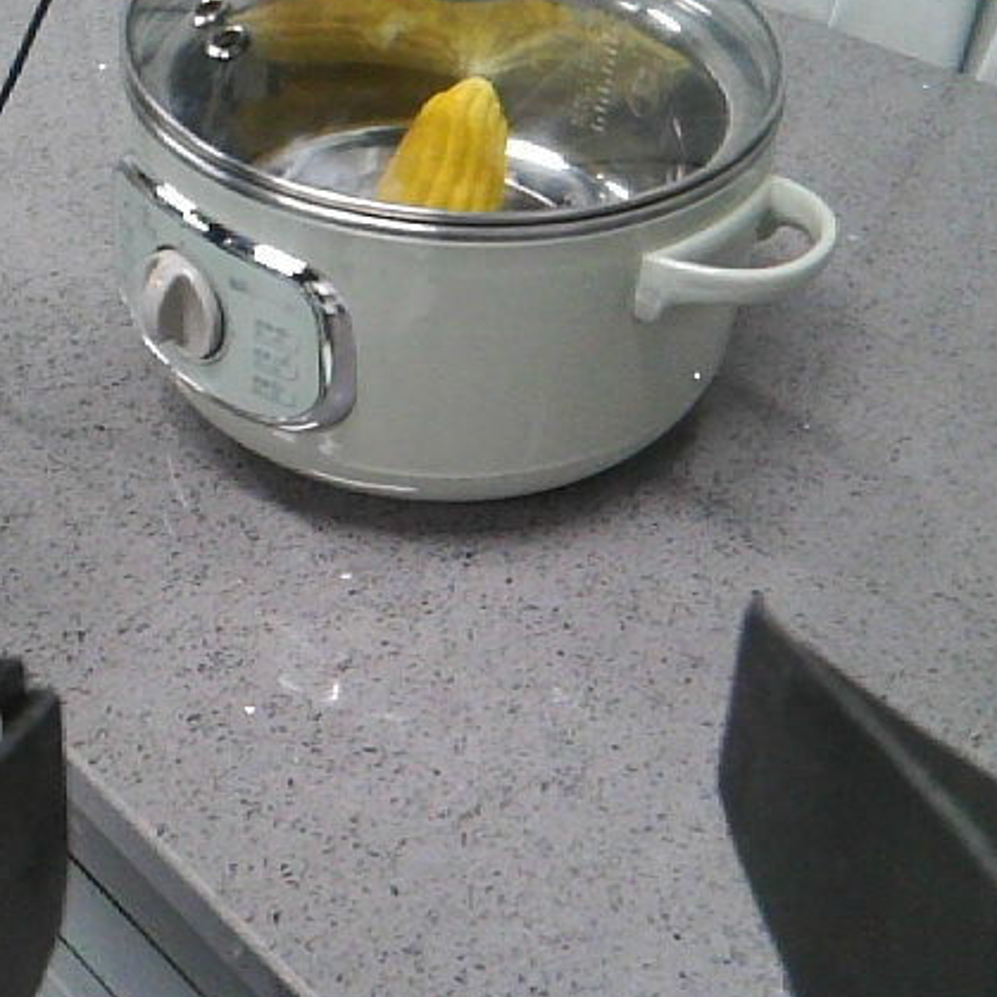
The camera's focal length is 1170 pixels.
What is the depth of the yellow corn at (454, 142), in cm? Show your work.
True size ≈ 4.2 cm
Opposite edges: (403, 138), (505, 147)
Apparent size = √((505 − 403)² + (147 − 138)²) = 102 px
Distance from the camera = focal length × true size / apparent size = 1170 × 4.2 / 102 = 48.2 cm
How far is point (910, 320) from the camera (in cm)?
53.5
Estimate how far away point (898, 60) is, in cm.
70.9
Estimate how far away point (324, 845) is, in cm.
35.3
